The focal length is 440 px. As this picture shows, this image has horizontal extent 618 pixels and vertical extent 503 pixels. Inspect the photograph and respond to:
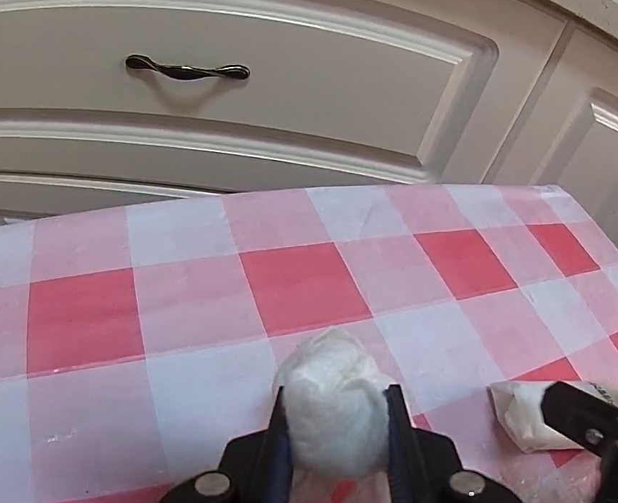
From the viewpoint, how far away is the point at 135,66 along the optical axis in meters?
0.402

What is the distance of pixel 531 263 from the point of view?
0.961 feet

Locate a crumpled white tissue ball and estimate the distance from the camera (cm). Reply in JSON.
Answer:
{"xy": [332, 430], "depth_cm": 10.4}

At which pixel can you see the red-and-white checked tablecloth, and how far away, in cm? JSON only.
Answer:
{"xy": [55, 321], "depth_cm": 18.3}

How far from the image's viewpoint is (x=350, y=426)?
0.104 m

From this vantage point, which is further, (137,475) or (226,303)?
(226,303)

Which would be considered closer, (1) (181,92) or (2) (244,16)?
(2) (244,16)

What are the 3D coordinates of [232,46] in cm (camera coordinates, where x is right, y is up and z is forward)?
(-7.8, 20.4, 40.4)

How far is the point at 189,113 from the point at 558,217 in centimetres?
38.5

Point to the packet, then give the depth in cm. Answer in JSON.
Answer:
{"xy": [514, 415], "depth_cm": 17.5}

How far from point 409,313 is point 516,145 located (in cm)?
36.1

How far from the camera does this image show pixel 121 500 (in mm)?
136

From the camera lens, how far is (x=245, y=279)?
22.6cm

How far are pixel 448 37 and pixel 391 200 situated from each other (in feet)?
0.726

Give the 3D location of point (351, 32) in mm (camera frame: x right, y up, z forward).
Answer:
(38, 214, 396)

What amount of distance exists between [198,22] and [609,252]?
441 millimetres

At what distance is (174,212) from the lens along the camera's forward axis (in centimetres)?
25.0

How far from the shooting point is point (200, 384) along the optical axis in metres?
0.179

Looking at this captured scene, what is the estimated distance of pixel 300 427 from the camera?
0.348 ft
